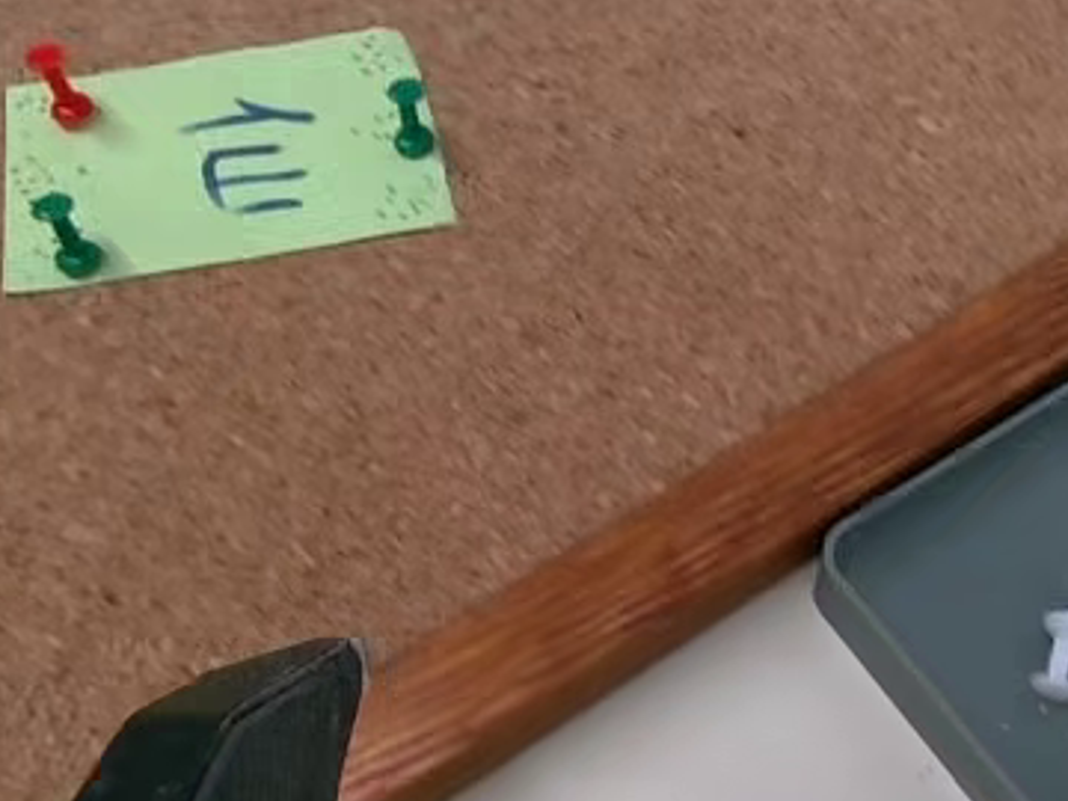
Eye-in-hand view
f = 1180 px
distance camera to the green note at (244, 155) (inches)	8.4
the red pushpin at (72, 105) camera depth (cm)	21.2
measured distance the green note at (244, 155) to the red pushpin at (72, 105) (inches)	1.3
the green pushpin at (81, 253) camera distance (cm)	19.8
